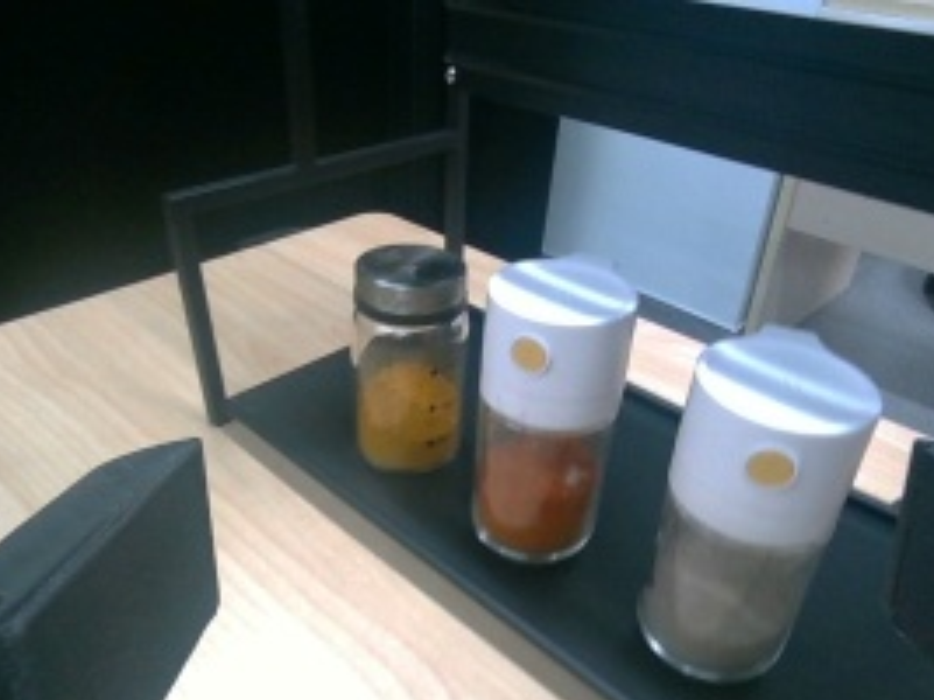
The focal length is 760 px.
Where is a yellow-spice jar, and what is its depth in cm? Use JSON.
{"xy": [411, 358], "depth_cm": 39.8}
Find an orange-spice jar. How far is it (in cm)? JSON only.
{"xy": [547, 411], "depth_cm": 32.0}
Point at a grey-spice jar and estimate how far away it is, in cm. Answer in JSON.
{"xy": [757, 509], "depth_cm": 26.8}
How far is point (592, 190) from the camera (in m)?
1.751
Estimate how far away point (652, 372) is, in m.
0.553
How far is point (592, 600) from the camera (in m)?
0.353
